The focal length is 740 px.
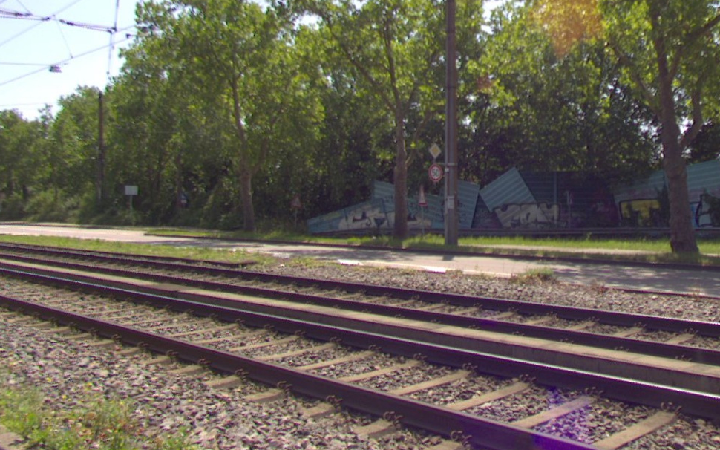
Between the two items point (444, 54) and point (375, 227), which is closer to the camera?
point (444, 54)

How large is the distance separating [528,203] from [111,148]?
5464 centimetres

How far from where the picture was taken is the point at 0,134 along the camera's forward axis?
3396 inches

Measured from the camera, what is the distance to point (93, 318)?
11563mm

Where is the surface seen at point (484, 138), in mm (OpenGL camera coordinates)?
(7924, 5351, -46395)

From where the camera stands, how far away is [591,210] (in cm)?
4370

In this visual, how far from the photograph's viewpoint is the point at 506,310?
10.3m

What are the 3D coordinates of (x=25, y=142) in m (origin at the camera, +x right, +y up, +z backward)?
(-32.17, 7.99, -78.53)

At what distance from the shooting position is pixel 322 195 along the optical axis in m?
56.0

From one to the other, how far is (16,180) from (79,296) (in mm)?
71397

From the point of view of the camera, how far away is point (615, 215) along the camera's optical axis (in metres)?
43.1

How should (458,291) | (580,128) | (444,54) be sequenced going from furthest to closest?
(580,128), (444,54), (458,291)

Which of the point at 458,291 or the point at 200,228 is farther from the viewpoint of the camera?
the point at 200,228

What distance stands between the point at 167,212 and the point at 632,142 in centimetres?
5160

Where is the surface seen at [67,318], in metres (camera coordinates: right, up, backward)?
(-4.07, -1.28, -11.42)

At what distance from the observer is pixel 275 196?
55.8m

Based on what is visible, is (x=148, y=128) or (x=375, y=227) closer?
(x=375, y=227)

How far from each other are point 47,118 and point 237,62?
2118 inches

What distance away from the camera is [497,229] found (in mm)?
46164

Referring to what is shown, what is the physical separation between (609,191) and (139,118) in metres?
43.3

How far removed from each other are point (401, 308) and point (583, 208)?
34712 millimetres

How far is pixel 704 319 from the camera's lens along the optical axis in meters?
9.23

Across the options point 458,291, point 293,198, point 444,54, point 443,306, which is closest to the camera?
point 443,306
